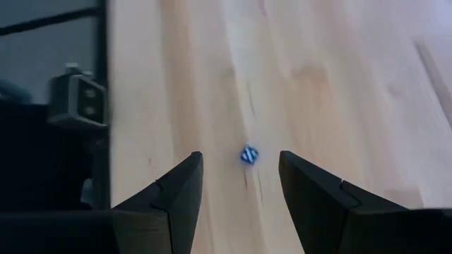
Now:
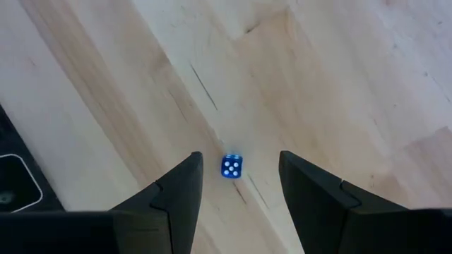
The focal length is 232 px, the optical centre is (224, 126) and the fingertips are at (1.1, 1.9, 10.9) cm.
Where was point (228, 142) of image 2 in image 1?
[253, 140]
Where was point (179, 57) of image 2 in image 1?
[242, 75]
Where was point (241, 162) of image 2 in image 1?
[258, 154]
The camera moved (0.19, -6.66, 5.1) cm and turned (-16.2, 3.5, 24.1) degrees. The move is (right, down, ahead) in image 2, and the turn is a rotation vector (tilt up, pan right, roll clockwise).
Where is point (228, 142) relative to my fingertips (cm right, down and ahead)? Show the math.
In image 1: (253, 140)
Lens distortion: small
Corrected for the turn = (253, 140) rotated by (16.2, -3.5, -24.1) degrees = (229, 65)
Shift in y = 65 - 142 = -77 px
Pixels from centre = 65 - 126 = -61 px
Depth = (focal length × move down - pixels from centre × move ahead) / shift = (232 × (-6.66) - (-61) × 5.1) / (-77) = (-1545.12 - (-311.1)) / (-77) = -1234.02 / (-77) = 16.0 cm
Right of the camera = (x - centre x) × depth / focal length = (228 - 224) × 16.0 / 232 = 0.3 cm
Down from the camera = (y - centre y) × depth / focal length = (142 - 126) × 16.0 / 232 = 1.1 cm
Offset = (right, down, depth) - fingertips = (0.3, 1.1, 16.0) - (1.1, 1.9, 10.9) = (-0.8, -0.8, 5.1) cm
Between the fingers? no
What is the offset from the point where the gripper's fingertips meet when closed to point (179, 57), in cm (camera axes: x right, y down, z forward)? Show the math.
In image 1: (242, 75)
Lens distortion: small
Corrected for the turn = (242, 75) rotated by (16.2, -3.5, -24.1) degrees = (190, 1)
Shift in y = 1 - 57 = -56 px
Pixels from centre = 1 - 126 = -125 px
Depth = (focal length × move down - pixels from centre × move ahead) / shift = (232 × (-6.66) - (-125) × 5.1) / (-56) = (-1545.12 - (-637.5)) / (-56) = -907.62 / (-56) = 16.2 cm
Right of the camera = (x - centre x) × depth / focal length = (179 - 224) × 16.2 / 232 = -3.1 cm
Down from the camera = (y - centre y) × depth / focal length = (57 - 126) × 16.2 / 232 = -4.8 cm
Offset = (right, down, depth) - fingertips = (-3.1, -4.8, 16.2) - (1.1, 1.9, 10.9) = (-4.2, -6.7, 5.3) cm
Between the fingers? no
